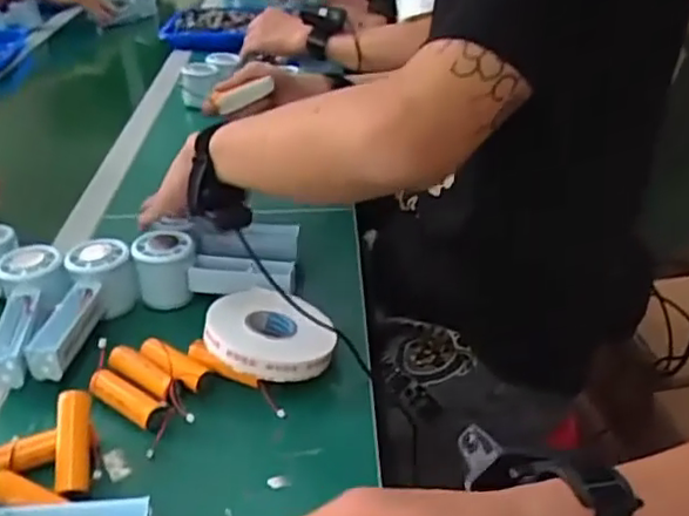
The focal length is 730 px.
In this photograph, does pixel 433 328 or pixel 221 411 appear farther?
pixel 433 328

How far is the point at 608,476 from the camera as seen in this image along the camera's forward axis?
1.174 ft

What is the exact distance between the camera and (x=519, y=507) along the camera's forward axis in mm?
335

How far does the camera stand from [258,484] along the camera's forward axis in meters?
0.503

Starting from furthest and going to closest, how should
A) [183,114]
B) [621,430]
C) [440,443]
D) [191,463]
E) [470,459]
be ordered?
[183,114] → [621,430] → [440,443] → [191,463] → [470,459]

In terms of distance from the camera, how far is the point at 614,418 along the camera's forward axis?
0.920 metres

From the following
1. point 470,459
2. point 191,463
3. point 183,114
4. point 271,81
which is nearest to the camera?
point 470,459

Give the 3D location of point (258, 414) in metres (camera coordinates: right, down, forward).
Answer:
(-0.066, 0.122, 0.564)

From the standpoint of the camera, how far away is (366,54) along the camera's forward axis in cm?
113.9

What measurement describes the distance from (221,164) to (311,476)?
0.837ft

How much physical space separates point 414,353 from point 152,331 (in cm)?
26.6

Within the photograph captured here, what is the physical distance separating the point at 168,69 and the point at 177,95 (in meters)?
0.265

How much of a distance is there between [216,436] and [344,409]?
9.8 centimetres

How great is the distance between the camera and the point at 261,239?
0.724 meters

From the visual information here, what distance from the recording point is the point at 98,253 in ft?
2.227

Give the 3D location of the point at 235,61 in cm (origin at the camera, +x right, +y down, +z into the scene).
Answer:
(-18.2, -32.8, 121.2)

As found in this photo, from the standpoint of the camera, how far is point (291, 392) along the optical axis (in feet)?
1.900

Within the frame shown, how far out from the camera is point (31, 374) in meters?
0.585

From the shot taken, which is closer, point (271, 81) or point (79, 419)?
point (79, 419)

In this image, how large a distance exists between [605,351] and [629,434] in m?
0.129

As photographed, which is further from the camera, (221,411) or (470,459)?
(221,411)

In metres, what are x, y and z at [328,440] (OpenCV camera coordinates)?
(-0.012, 0.134, 0.536)

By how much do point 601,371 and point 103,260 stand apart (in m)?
0.595
